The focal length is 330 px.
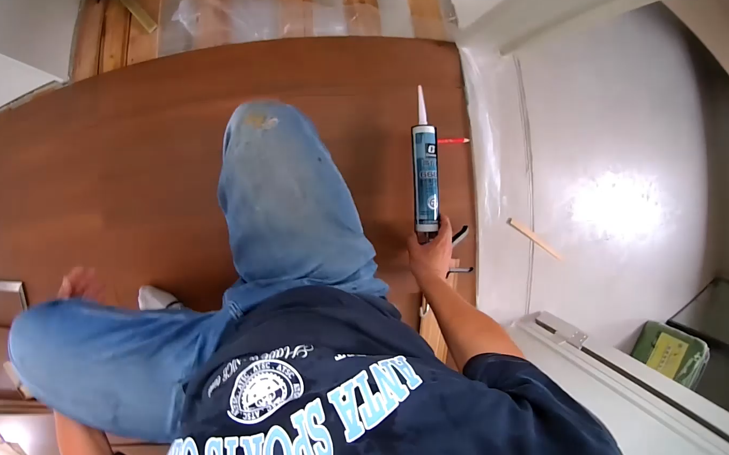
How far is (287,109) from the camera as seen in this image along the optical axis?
523 millimetres

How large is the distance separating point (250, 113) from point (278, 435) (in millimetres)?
460

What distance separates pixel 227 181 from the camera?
1.675 ft

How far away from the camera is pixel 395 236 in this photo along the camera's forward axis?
2.498 ft

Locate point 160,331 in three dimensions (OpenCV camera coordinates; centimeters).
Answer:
(-27.9, 14.4, 38.1)

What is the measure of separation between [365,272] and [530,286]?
62.9 centimetres

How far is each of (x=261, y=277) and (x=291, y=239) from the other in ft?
0.305

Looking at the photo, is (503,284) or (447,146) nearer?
(447,146)

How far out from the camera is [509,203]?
0.836 metres

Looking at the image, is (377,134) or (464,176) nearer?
(377,134)

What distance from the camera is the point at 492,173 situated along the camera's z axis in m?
0.792

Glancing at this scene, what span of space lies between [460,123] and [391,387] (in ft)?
2.283

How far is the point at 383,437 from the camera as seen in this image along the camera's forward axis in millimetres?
191

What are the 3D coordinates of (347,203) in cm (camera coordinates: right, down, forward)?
(-2.8, -3.9, 53.7)

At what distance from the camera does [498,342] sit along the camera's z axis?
44.5cm

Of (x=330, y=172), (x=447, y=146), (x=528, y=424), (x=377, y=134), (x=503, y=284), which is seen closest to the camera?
(x=528, y=424)

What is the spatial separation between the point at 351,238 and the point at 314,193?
9.1 cm

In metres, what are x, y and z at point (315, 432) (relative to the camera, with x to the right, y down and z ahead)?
(-0.034, 0.154, 0.213)

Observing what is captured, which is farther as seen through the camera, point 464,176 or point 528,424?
point 464,176

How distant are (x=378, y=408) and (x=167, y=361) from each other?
31.3 centimetres

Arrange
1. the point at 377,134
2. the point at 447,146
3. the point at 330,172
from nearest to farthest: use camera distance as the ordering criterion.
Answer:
the point at 330,172, the point at 377,134, the point at 447,146

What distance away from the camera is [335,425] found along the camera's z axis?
0.695ft

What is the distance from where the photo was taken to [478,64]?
0.763 meters
